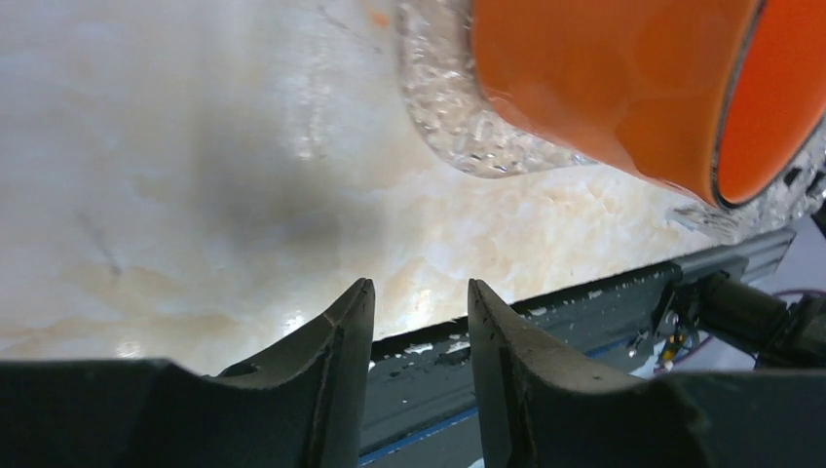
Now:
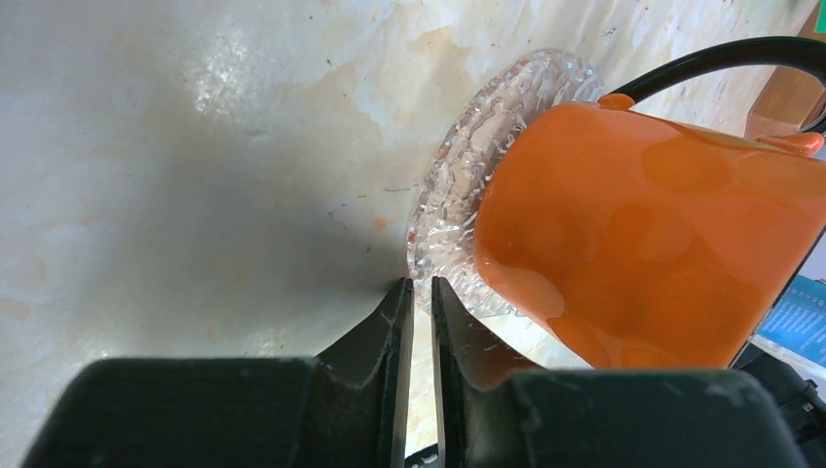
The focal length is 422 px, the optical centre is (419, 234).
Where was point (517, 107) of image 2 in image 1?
out of view
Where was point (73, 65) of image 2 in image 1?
out of view
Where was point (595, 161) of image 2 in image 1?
out of view
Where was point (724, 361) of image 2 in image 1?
moved
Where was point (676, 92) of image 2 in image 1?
out of view
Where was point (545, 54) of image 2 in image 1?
out of view
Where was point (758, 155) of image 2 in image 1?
out of view
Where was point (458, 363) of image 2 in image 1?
on the gripper
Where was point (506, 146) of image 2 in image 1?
out of view
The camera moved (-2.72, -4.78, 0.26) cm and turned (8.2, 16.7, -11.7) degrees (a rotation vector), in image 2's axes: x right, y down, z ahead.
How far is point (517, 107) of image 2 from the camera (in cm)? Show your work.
Match in image 1: out of view, so can't triangulate
Estimated depth ≈ 14.6 cm
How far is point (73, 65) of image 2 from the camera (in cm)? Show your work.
Match in image 1: out of view, so can't triangulate
Estimated depth ≈ 6.4 cm
